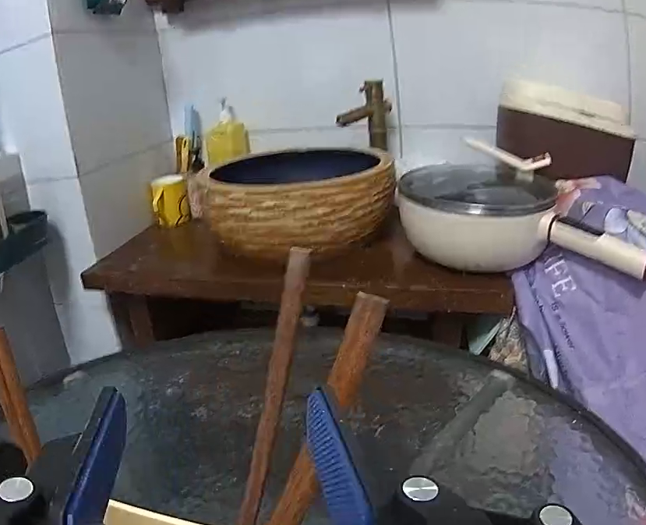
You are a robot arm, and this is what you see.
farther of pixel column 570, row 274 and pixel column 61, row 173 = pixel column 61, row 173
direct distance pixel column 492, row 60–pixel column 61, row 173 = 39 in
larger camera distance pixel column 104, row 129 or pixel column 248, row 120 = pixel column 248, row 120
